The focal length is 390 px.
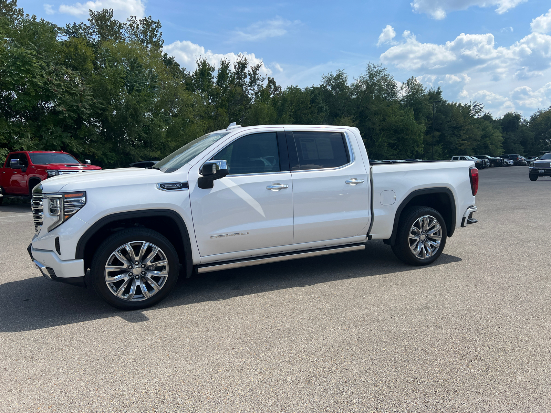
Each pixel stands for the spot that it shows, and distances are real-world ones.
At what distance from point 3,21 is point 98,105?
665 cm

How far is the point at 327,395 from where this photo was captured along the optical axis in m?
2.62

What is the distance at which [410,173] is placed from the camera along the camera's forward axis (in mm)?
5457

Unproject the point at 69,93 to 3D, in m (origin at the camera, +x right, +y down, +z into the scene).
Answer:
(-12.96, -7.12, 24.67)

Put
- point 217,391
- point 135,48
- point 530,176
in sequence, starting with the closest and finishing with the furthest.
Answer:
point 217,391 < point 530,176 < point 135,48

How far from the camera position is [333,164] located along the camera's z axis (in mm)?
5082

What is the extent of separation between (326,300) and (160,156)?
96.5 feet

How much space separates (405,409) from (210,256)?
2.63 meters

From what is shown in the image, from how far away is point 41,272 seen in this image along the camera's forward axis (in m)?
4.14

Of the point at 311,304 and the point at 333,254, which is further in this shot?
the point at 333,254

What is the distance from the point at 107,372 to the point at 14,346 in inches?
43.5

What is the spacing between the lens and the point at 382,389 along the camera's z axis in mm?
2674

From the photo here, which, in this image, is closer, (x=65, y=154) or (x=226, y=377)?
(x=226, y=377)

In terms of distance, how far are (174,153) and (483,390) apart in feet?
13.9

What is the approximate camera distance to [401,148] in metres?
59.4

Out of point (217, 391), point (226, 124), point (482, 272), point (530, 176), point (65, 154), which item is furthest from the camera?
point (226, 124)

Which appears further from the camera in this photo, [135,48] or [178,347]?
[135,48]

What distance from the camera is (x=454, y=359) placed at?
9.98ft

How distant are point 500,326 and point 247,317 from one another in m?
2.38

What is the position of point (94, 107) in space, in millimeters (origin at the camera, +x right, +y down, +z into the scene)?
(-11992, -6525, 26000)

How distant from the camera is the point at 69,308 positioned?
4281mm

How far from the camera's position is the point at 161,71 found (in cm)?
3475

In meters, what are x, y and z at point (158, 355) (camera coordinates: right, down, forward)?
(-0.95, 1.22, 3.22)
